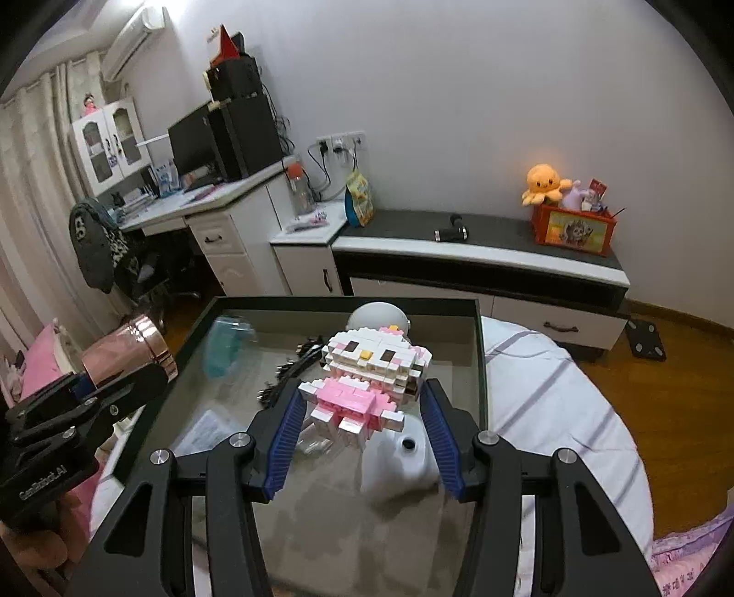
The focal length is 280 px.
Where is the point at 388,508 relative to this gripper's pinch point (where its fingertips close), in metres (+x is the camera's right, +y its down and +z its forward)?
(0.018, 0.097, 0.034)

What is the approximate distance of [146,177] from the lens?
164.3 cm

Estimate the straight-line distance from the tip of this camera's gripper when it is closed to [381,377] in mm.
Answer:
31

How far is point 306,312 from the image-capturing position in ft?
0.901

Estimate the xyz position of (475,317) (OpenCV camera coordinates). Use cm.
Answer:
(9.6, 0.2, 22.6)

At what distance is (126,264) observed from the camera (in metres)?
1.252

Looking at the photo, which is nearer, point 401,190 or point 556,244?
point 556,244

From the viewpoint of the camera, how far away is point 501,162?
3.023ft

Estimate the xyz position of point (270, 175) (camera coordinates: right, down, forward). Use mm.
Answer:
(-400, -617, 1099)

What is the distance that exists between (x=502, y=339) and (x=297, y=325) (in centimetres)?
20.7

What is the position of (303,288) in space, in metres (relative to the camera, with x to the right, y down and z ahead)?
(-0.272, -0.126, 1.318)

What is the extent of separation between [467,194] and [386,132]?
437 millimetres

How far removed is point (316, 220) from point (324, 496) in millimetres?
1112

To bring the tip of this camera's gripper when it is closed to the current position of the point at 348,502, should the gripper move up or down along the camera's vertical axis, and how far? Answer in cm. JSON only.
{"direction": "down", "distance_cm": 9.7}

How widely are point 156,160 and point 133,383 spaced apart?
2.456 m

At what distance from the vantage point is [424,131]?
0.959 meters

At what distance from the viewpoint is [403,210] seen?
1.236 m

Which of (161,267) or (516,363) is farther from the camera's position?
(161,267)

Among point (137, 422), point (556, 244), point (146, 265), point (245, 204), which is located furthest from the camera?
point (146, 265)

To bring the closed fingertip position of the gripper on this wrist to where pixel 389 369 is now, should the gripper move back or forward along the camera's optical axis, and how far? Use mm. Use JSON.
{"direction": "back", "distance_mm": 29}

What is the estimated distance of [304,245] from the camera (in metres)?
1.118

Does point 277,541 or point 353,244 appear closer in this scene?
point 277,541

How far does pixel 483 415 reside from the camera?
6.07 inches

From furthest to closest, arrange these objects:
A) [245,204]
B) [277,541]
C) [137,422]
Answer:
1. [245,204]
2. [137,422]
3. [277,541]

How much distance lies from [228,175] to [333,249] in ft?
1.950

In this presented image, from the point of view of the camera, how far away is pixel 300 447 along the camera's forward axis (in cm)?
20.7

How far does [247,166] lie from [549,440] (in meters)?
1.289
